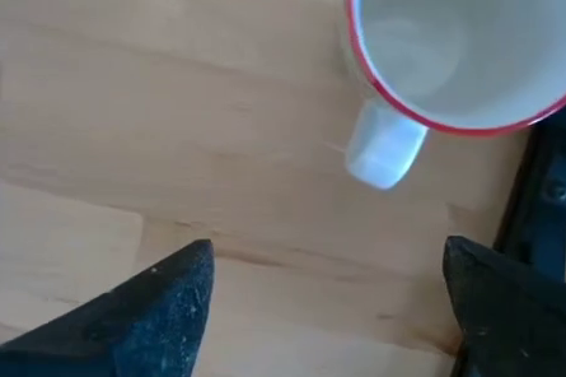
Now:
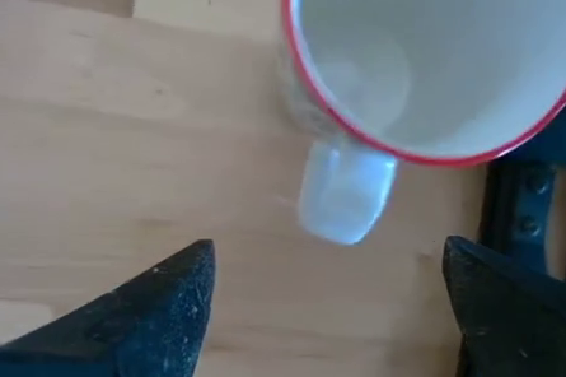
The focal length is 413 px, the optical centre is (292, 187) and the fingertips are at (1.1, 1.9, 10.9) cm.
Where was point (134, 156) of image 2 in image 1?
[213, 99]
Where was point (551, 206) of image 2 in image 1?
out of view
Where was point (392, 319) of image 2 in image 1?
[423, 257]
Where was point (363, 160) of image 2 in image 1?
[400, 124]
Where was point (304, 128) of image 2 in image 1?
[358, 88]
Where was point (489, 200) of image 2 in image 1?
[527, 160]
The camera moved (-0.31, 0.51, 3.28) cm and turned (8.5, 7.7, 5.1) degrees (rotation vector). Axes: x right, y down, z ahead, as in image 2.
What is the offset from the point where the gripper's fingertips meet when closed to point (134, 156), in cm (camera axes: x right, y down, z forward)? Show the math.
In image 1: (213, 99)
Lens distortion: small
Corrected for the turn = (213, 99) rotated by (-8.5, -7.7, -5.1) degrees = (151, 169)
Disparity in x = 151 - 134 = 17 px
Pixels from centre = 151 - 292 = -141 px
Depth = (focal length × move right - pixels from centre × move ahead) / disparity = (413 × (-0.31) - (-141) × 3.28) / 17 = (-128.03 - (-462.48)) / 17 = 334.45 / 17 = 19.7 cm
Right of the camera = (x - centre x) × depth / focal length = (134 - 292) × 19.7 / 413 = -7.5 cm
Down from the camera = (y - centre y) × depth / focal length = (156 - 187) × 19.7 / 413 = -1.5 cm
From the fingertips = (right, down, depth) - fingertips = (-7.5, -1.5, 19.7) - (1.1, 1.9, 10.9) = (-8.6, -3.4, 8.8) cm
Between the fingers? no
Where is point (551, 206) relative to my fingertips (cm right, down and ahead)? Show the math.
In image 1: out of view, so can't triangulate
Depth ≈ 20.9 cm
Right of the camera ≈ 13.3 cm
Down from the camera ≈ 1.0 cm
From the fingertips = (right, down, depth) - fingertips = (13.3, 1.0, 20.9) - (1.1, 1.9, 10.9) = (12.2, -0.9, 10.0) cm
Between the fingers? no
